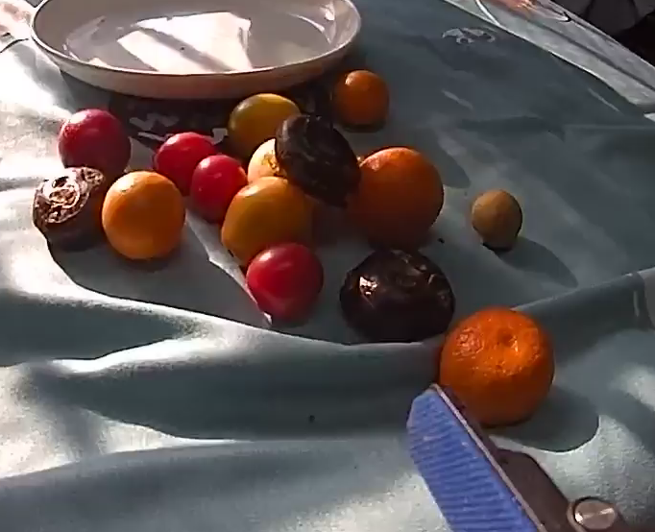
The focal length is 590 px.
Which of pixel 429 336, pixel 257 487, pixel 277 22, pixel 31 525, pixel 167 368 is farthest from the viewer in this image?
pixel 277 22

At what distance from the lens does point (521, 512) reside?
0.078 metres

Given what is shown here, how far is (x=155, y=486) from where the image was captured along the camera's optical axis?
0.571ft

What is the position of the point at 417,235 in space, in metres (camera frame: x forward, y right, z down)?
(0.288, 0.044, -0.014)

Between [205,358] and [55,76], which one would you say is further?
[55,76]

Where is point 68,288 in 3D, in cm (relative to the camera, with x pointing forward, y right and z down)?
(23.7, -11.1, 1.1)

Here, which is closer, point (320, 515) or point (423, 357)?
point (320, 515)

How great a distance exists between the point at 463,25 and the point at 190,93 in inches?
11.50

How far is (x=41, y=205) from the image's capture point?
0.256 metres

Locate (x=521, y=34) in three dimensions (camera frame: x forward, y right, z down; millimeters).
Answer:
(527, 201, -216)

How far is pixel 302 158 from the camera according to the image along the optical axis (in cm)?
25.1

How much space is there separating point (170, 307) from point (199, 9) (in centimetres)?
35.9

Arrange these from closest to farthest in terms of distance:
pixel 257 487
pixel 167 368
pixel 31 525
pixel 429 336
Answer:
pixel 31 525
pixel 257 487
pixel 167 368
pixel 429 336

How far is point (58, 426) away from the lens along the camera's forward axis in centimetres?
19.2

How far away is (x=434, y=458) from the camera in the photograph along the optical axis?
0.362ft

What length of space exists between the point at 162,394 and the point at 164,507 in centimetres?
4.9

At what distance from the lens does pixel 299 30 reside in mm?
465

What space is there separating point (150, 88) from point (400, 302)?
8.14 inches

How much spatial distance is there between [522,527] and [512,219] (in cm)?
23.3

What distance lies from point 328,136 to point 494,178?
130mm

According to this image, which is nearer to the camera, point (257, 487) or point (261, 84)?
point (257, 487)

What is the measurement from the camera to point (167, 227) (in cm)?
25.2

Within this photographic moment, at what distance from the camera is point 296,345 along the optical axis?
0.221m
